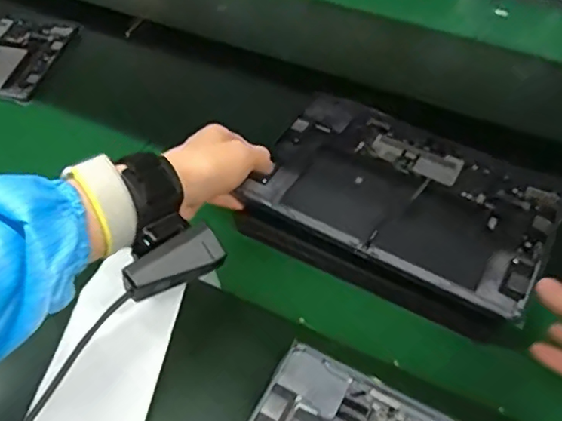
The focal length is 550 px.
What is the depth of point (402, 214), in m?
0.492
